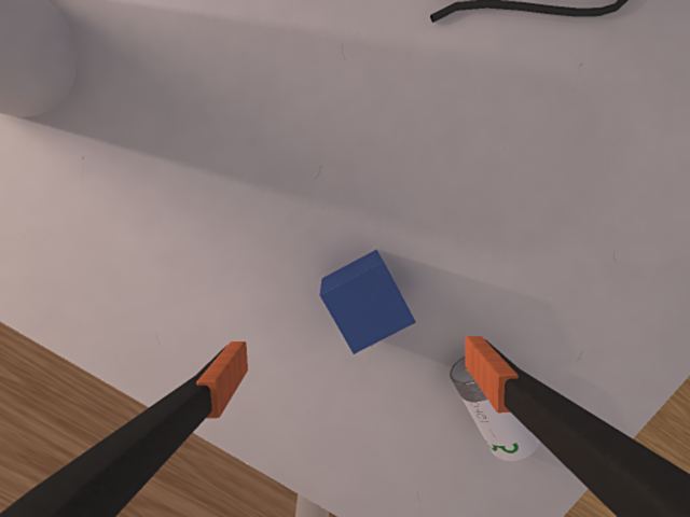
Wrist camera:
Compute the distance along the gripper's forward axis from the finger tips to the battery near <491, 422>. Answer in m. 0.087 m
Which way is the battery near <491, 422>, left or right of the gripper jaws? right
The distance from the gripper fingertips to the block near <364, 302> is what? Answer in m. 0.072 m
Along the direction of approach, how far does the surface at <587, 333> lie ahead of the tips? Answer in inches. 4.7 in
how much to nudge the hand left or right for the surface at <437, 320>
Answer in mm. 54 mm right
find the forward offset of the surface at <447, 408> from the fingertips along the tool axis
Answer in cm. 11.8 cm
